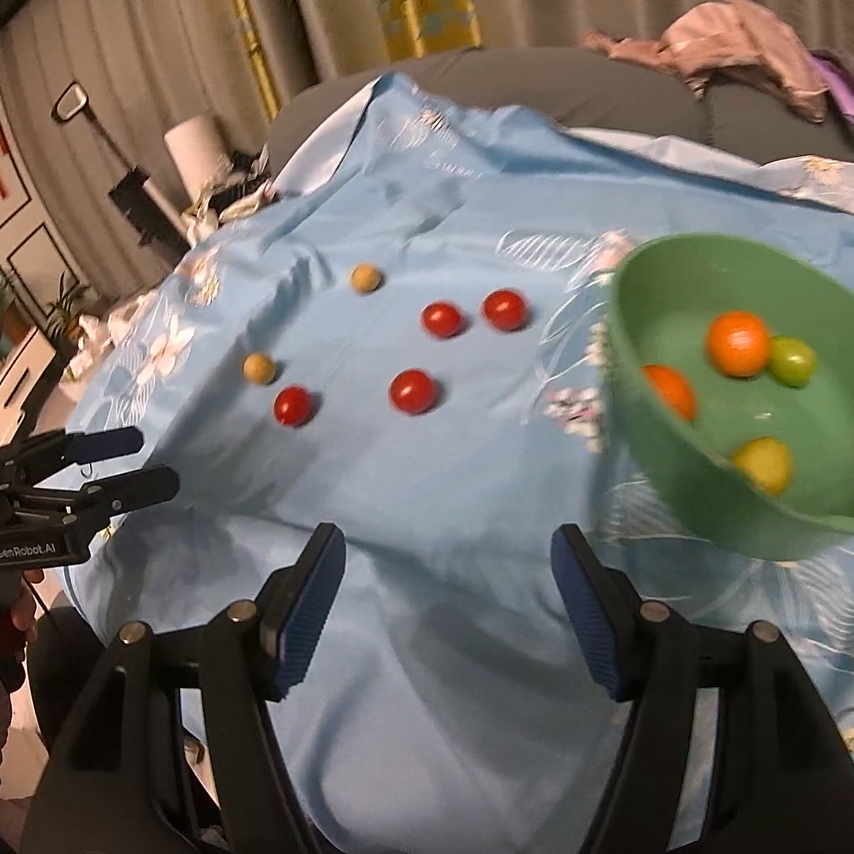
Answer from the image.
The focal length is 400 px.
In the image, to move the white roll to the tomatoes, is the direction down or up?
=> down
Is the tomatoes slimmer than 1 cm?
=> no
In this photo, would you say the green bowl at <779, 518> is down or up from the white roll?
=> down
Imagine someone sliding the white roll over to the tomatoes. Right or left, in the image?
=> right
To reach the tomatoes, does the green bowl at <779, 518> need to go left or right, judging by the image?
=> left
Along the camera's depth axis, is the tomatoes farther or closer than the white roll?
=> closer
